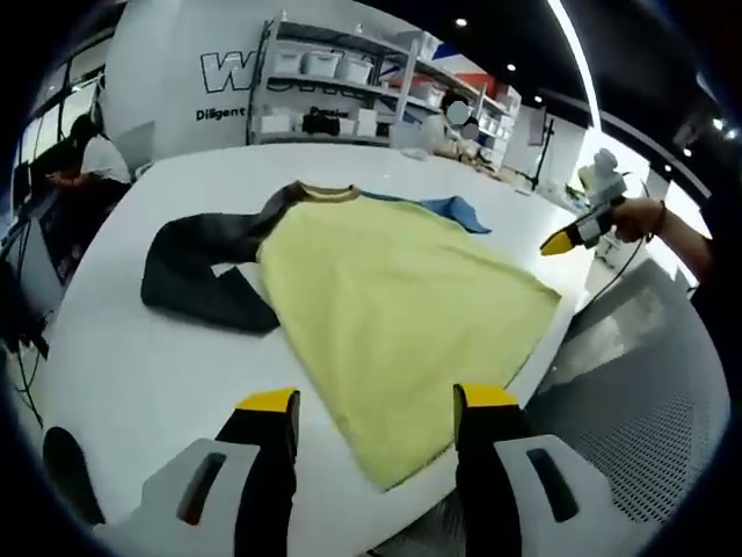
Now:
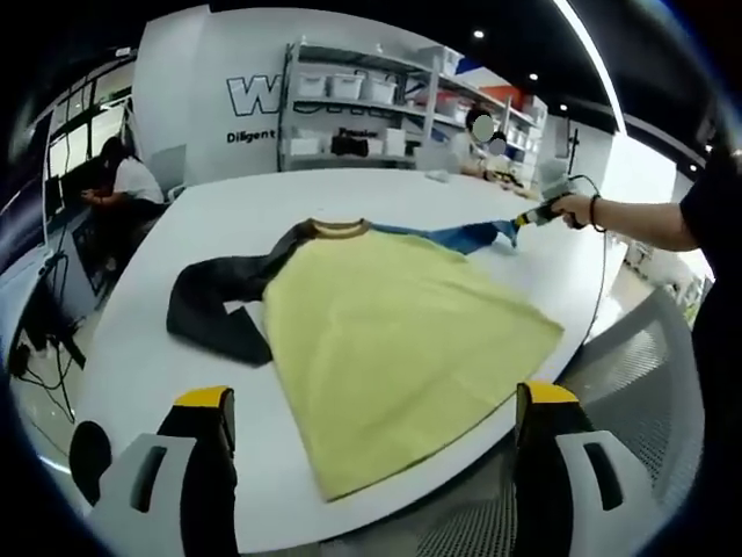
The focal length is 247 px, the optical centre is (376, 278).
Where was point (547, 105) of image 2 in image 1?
[521, 95]
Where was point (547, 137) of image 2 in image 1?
[520, 126]
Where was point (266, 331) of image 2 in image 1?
[267, 294]
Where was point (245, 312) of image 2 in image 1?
[239, 274]
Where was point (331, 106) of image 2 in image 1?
[304, 84]
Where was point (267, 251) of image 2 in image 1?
[256, 211]
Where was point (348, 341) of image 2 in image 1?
[364, 302]
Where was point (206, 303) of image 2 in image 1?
[192, 266]
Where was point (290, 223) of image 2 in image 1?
[275, 188]
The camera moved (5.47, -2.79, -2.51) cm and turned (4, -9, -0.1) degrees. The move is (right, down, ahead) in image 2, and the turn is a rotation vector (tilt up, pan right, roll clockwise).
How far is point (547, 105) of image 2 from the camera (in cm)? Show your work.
Same point in image 1: (521, 95)
Lens distortion: too large to triangulate
Depth by eye ~ 343.7 cm
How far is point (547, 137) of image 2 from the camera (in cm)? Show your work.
Same point in image 1: (520, 126)
Lens distortion: too large to triangulate
Depth by eye ~ 359.6 cm
